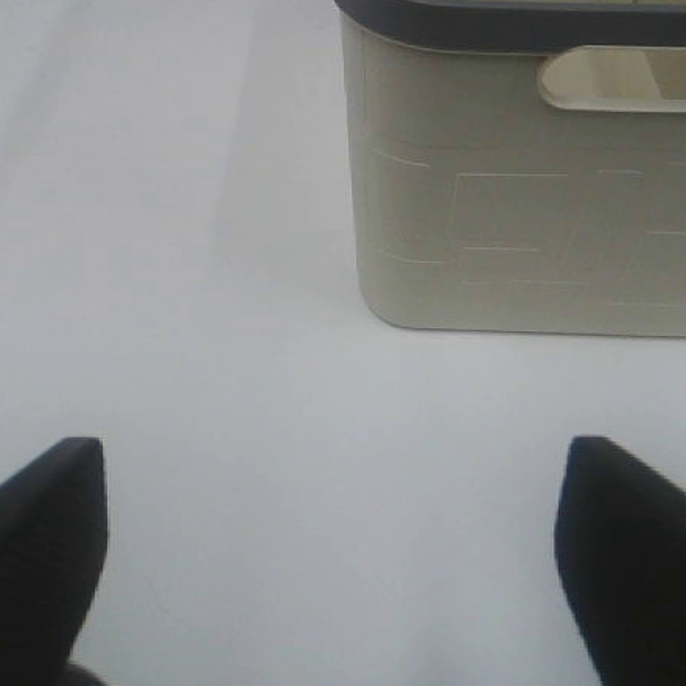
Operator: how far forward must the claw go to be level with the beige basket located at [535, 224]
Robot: about 23.9 centimeters
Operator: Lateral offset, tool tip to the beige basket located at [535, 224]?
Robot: right by 9.8 centimeters
